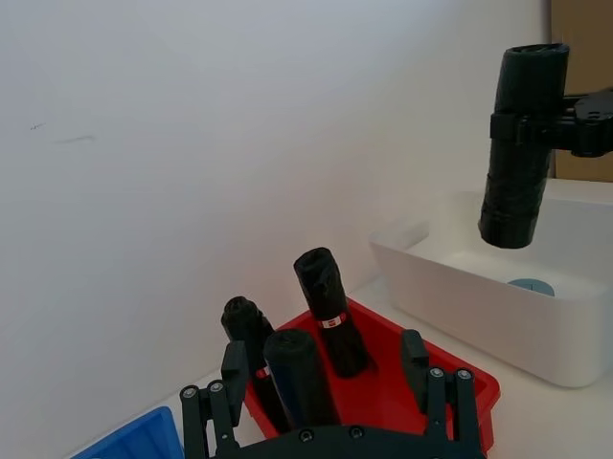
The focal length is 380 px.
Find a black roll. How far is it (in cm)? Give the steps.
Pixel: (296, 379)
Edge pixels: (275, 386), (324, 372)
Size in pixels = √((324 - 275)² + (386 - 372)²) = 51 px
Actual size ≈ 3.8 cm
Depth = focal length × actual size / size in pixels = 380 × 3.8 / 51 = 28.3 cm
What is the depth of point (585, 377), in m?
0.35
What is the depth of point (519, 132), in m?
0.27
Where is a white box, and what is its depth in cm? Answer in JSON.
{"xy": [479, 325], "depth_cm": 41.2}
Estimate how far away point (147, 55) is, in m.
0.43
